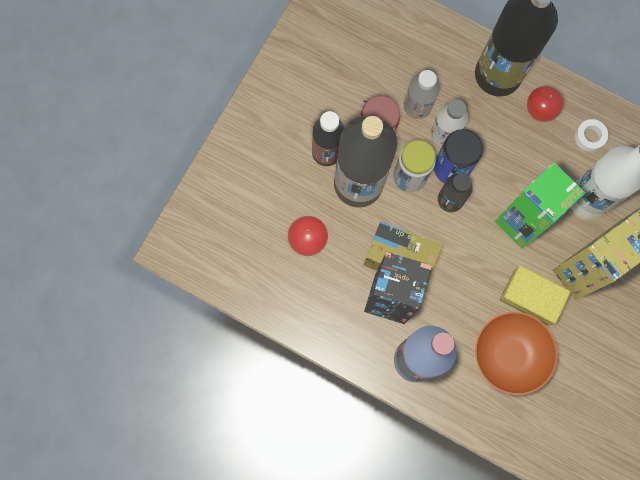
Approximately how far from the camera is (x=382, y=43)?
1.672m

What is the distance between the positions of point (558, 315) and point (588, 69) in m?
1.001

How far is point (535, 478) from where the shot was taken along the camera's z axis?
1518mm

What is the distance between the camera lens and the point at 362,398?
7.004 feet

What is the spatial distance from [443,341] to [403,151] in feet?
1.227

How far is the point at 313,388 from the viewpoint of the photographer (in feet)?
7.011

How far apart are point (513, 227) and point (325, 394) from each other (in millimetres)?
765

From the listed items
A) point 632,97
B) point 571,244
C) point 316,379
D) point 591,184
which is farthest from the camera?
point 632,97

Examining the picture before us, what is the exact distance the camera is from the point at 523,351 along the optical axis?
155.7 centimetres

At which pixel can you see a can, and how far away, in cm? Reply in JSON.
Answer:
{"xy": [458, 154], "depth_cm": 150.4}

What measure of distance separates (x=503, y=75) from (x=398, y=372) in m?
0.538

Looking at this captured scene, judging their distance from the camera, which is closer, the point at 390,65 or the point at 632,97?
the point at 390,65

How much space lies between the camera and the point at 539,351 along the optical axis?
154.9 centimetres

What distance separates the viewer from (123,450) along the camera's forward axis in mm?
2098

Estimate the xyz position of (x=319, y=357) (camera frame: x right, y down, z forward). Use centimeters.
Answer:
(-0.1, 20.0, 155.1)

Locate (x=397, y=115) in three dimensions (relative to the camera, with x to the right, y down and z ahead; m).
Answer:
(0.129, -0.207, 1.518)

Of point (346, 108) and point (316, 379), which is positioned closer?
point (346, 108)

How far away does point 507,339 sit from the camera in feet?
5.121
